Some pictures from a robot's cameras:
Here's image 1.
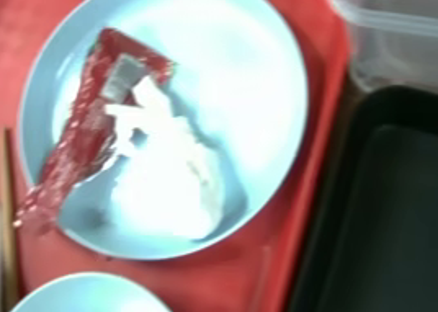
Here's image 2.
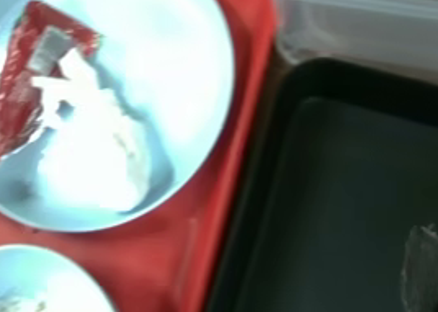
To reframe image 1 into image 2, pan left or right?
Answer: Right.
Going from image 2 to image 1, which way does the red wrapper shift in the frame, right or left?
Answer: Right.
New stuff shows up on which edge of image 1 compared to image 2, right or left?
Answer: Left.
